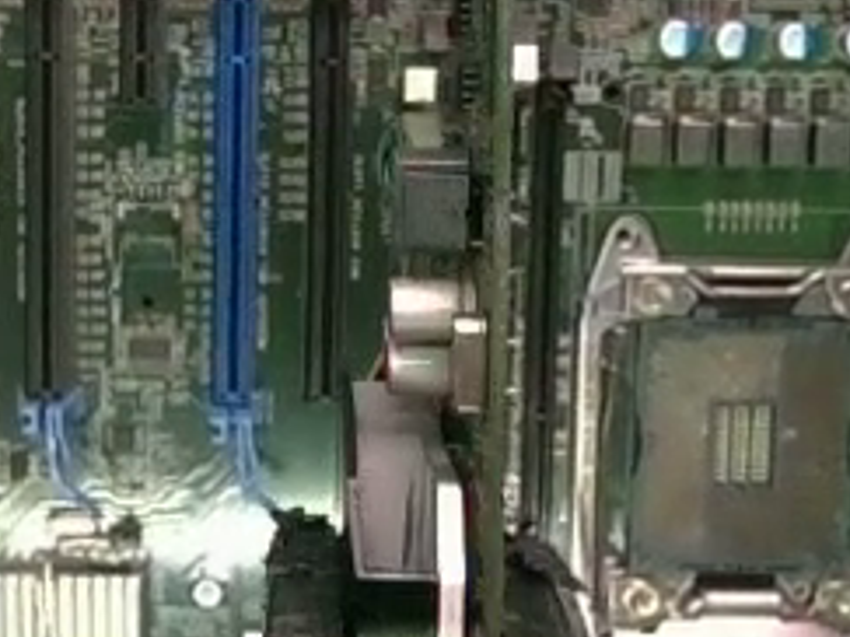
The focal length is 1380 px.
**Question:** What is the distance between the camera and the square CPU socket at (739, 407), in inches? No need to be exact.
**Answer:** 12in.

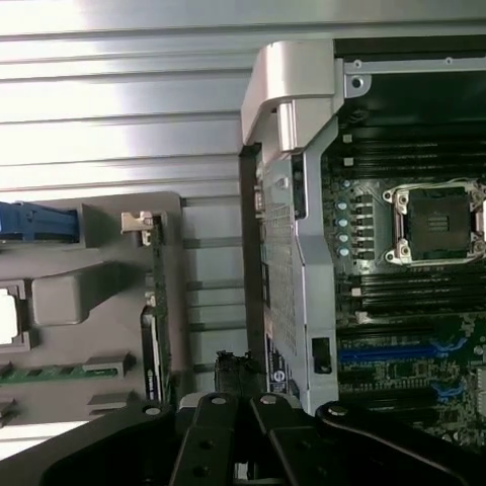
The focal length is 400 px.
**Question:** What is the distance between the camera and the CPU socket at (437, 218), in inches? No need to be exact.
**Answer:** 14in.

